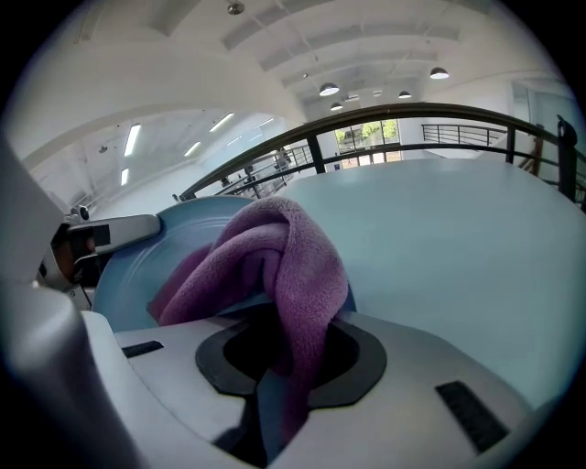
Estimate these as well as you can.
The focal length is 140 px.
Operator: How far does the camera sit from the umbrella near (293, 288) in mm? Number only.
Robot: umbrella not found
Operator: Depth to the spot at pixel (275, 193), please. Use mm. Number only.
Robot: 3461
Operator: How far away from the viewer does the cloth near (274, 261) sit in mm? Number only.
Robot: 86
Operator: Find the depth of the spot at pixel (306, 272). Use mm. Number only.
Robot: 79
